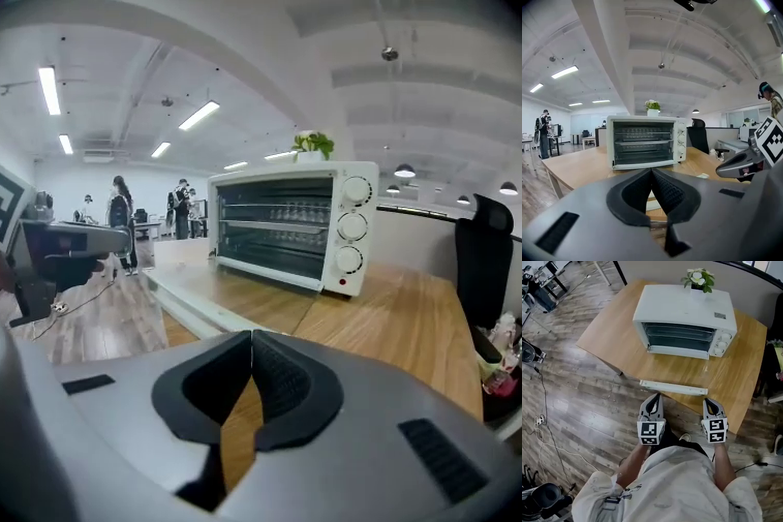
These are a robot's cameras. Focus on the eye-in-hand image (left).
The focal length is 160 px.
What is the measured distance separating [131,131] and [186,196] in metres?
3.04

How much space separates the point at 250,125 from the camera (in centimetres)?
371.8

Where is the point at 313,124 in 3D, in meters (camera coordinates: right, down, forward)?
(0.718, -1.801, 1.623)

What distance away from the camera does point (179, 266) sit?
0.45m

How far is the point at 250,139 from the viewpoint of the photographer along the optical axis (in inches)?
179.82

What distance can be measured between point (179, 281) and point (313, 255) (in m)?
0.43

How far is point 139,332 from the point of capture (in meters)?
1.05

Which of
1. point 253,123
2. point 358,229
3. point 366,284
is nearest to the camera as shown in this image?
point 358,229

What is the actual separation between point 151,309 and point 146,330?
0.32 m

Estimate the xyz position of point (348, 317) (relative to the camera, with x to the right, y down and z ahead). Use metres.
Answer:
(0.156, 0.103, 0.255)

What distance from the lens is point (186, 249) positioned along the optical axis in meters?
0.68

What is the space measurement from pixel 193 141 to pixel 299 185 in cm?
593.7

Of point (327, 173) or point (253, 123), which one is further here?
point (253, 123)

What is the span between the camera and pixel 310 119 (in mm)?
1525

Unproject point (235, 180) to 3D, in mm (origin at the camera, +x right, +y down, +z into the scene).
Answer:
(-61, -202, 363)

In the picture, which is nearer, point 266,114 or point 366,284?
point 366,284

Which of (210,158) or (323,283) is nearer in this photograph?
(323,283)

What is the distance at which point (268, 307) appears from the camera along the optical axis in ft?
0.93

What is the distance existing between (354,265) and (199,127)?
5.43 metres

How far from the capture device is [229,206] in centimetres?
43.8

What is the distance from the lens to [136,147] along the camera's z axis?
367.8cm

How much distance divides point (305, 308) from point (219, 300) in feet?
0.54

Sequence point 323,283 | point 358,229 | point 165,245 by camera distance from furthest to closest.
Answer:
point 165,245, point 323,283, point 358,229
